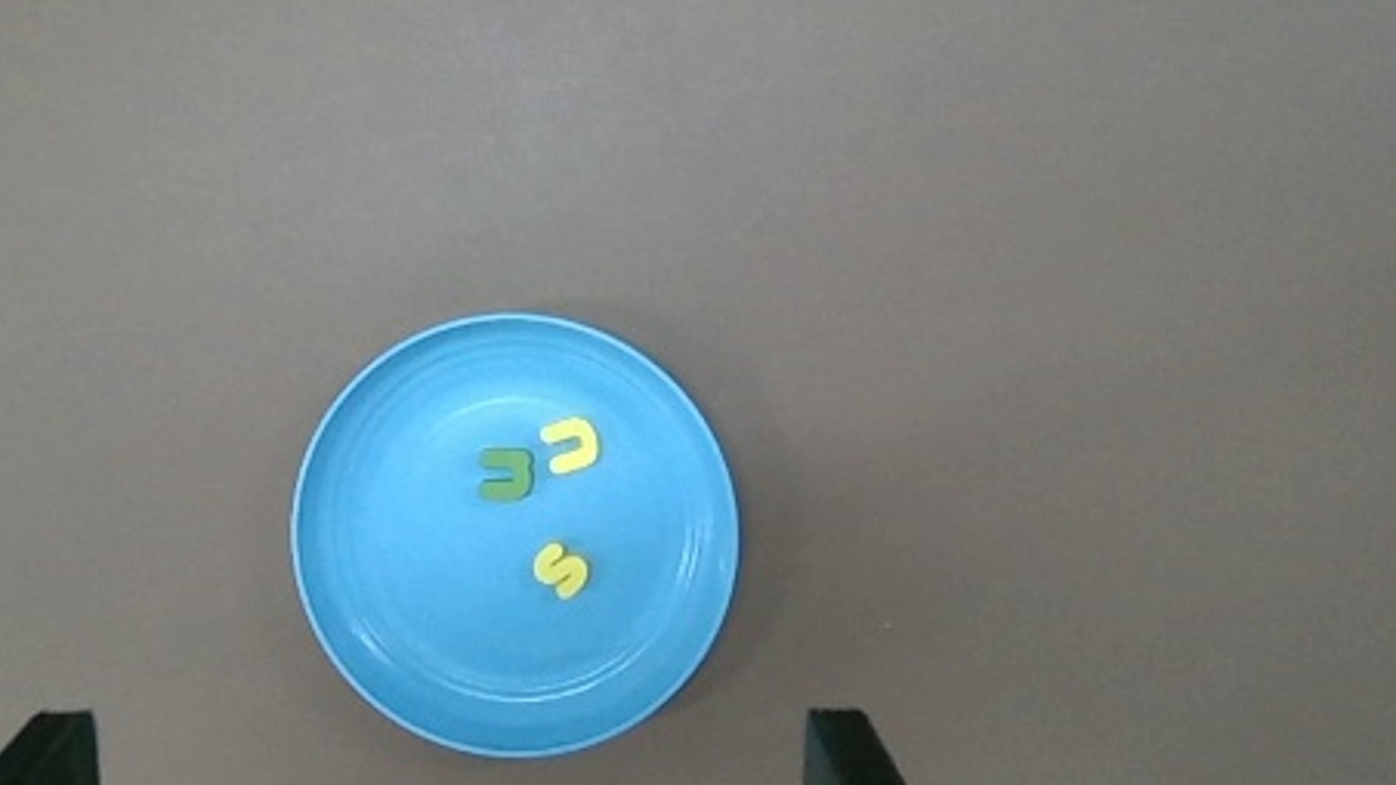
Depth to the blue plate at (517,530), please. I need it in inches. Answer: roughly 21.5in
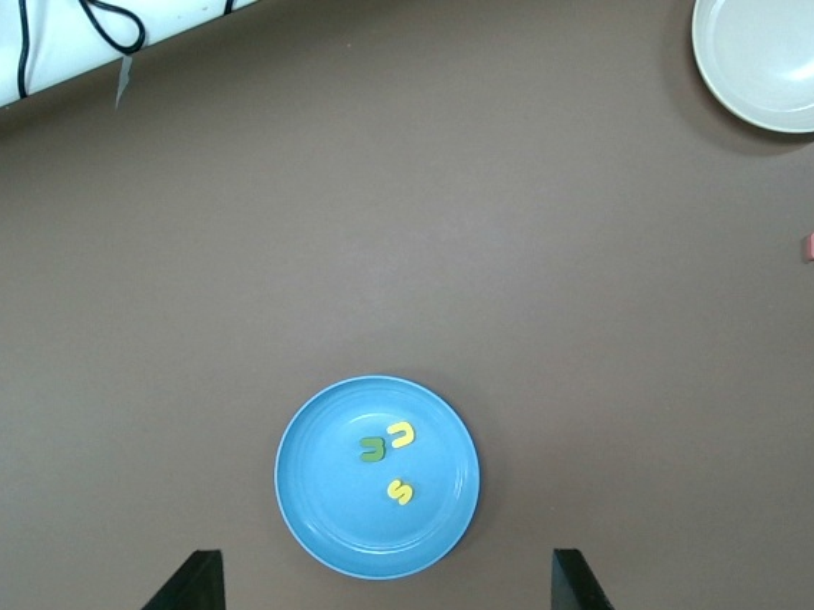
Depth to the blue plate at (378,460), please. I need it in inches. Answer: roughly 21.7in
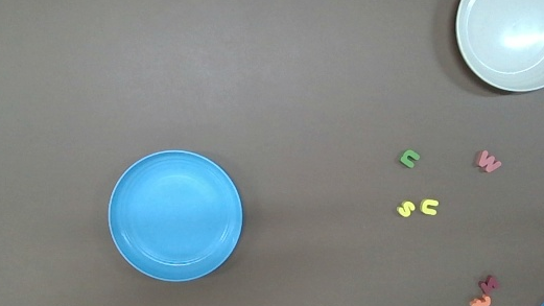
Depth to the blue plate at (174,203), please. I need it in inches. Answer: roughly 24.3in
